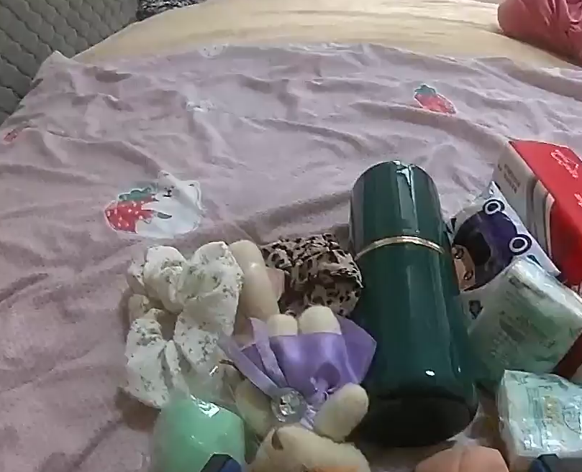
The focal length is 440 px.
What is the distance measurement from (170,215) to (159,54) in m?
0.467

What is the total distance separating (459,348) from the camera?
0.198 m

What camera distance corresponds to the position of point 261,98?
0.565 m

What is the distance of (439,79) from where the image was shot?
639 mm

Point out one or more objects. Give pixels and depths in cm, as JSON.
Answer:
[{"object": "dark green flask", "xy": [408, 304], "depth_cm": 21.4}, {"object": "cream plush bunny", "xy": [316, 468], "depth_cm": 16.6}, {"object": "floral scrunchie", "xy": [182, 297], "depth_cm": 23.9}, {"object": "green soft ball", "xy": [197, 446], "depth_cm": 17.8}]

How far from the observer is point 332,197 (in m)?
0.366

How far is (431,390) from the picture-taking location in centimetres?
18.0

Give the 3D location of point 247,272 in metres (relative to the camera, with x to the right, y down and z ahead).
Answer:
(-0.024, 0.020, 0.244)

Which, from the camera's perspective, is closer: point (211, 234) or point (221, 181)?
point (211, 234)

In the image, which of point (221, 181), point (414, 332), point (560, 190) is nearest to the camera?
point (414, 332)

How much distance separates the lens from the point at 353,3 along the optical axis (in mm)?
1203

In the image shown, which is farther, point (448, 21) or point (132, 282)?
point (448, 21)

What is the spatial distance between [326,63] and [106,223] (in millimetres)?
423

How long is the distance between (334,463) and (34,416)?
0.612 feet

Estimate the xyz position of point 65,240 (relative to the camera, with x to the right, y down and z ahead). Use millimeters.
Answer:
(-193, -7, 344)

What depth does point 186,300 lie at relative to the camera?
9.31 inches

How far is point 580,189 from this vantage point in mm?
263

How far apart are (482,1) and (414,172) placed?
9.954 feet
